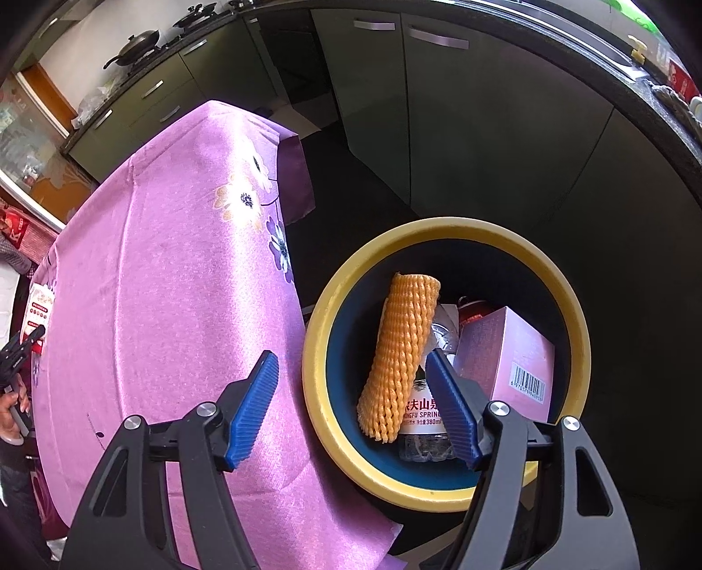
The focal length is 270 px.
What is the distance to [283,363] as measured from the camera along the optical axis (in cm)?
18.4

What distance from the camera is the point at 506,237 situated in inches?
7.68

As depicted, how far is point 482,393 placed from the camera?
0.080 m

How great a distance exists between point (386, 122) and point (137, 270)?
2.304 ft

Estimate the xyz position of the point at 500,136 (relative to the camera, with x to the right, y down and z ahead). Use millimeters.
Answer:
(255, -258, 348)

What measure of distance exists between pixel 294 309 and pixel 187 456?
194 millimetres

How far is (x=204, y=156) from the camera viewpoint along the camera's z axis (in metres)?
0.235

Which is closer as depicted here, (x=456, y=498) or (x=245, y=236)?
(x=456, y=498)

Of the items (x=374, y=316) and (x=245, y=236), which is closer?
(x=245, y=236)

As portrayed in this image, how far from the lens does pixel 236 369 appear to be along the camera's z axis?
0.494 ft

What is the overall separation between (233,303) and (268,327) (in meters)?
0.030

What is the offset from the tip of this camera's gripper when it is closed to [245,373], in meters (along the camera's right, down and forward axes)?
(-0.064, 0.014, 0.020)

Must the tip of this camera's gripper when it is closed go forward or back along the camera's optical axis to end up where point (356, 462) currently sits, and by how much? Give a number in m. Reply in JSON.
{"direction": "forward", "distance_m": 0.029}

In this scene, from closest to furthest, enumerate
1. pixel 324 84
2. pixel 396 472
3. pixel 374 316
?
pixel 396 472 → pixel 374 316 → pixel 324 84

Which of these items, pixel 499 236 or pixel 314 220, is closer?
pixel 499 236

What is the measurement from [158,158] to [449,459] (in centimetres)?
46.1

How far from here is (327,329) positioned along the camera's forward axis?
7.89 inches

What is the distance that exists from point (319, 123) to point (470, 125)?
0.976 meters

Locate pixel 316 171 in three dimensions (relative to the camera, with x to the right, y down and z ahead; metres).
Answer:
(-0.143, -0.515, 1.100)

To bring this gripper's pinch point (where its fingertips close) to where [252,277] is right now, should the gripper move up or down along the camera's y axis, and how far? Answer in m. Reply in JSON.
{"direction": "up", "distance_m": 0.045}

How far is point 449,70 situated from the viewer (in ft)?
1.086

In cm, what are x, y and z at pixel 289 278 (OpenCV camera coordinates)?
(-5.9, -1.1, 26.3)

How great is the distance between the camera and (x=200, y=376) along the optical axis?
0.504ft

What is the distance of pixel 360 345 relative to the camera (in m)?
0.243

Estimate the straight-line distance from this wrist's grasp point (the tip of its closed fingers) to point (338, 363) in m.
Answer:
0.091

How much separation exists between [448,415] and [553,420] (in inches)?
6.20

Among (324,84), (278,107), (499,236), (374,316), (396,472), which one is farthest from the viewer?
(278,107)
